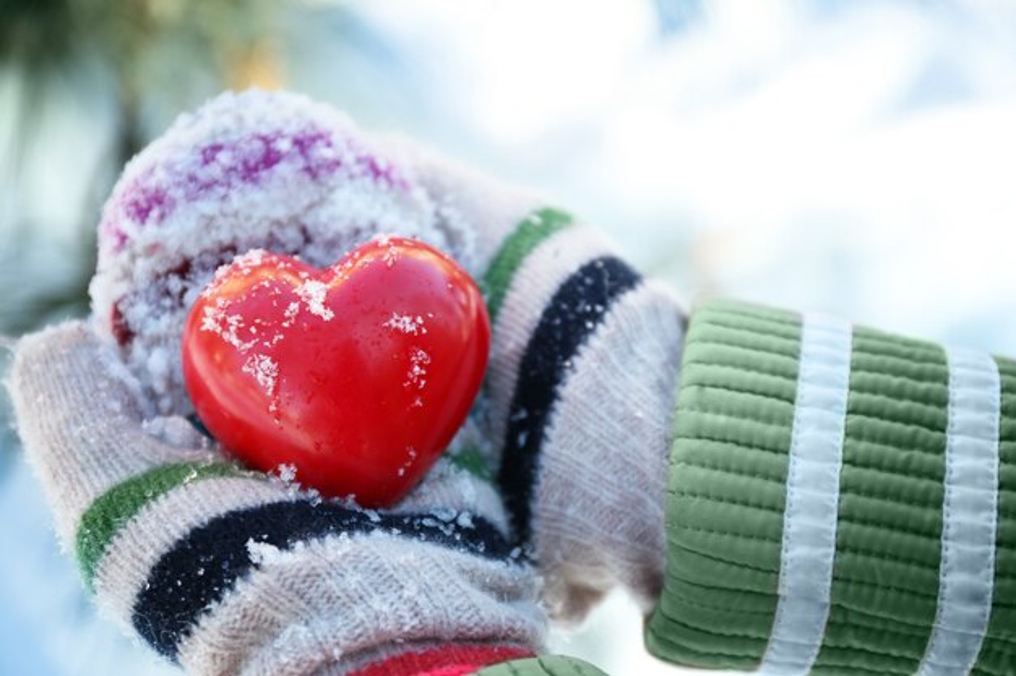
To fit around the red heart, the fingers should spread 0.066 m.
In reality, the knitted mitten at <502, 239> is 0.091 m wide.
